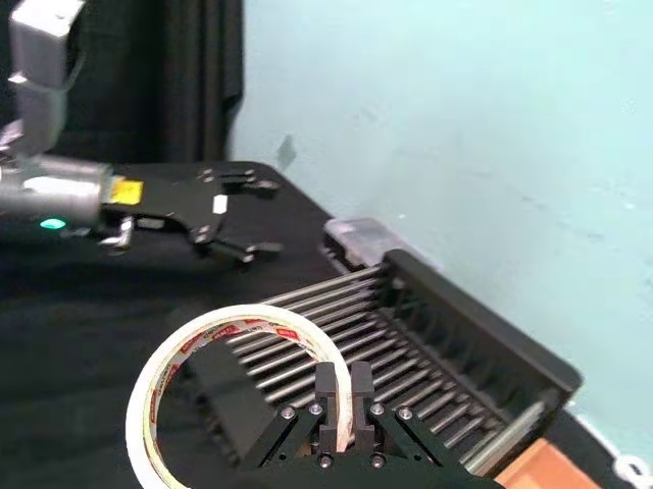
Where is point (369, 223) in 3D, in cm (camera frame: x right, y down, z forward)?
(6.1, -4.0, 59.6)

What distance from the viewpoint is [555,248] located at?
396 millimetres

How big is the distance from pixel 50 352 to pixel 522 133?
1.636 feet

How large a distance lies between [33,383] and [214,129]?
788mm

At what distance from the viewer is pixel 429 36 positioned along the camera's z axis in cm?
49.1

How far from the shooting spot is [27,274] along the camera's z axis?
444 mm

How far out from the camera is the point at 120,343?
0.381 meters

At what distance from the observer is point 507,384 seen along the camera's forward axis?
35.6 centimetres

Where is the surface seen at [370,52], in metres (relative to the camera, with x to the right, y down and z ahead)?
(0.061, -0.289, 0.582)

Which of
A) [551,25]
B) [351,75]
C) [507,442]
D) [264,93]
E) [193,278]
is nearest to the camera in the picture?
[507,442]

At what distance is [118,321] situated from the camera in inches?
15.99

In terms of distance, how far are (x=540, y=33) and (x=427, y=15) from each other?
0.518ft

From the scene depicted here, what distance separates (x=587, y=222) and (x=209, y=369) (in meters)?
0.349

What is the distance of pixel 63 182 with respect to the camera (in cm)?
31.6

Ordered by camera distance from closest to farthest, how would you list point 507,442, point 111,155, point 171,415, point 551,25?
point 507,442 < point 171,415 < point 551,25 < point 111,155

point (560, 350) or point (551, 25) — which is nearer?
point (551, 25)

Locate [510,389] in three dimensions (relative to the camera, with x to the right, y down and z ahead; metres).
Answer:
(0.160, 0.123, 0.352)

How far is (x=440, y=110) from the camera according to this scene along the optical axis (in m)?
0.493

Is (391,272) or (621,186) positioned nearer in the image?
(621,186)

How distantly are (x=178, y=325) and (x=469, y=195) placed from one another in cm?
35.1

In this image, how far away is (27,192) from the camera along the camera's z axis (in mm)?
307

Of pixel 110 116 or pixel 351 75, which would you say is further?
pixel 110 116

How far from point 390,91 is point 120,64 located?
0.701 meters
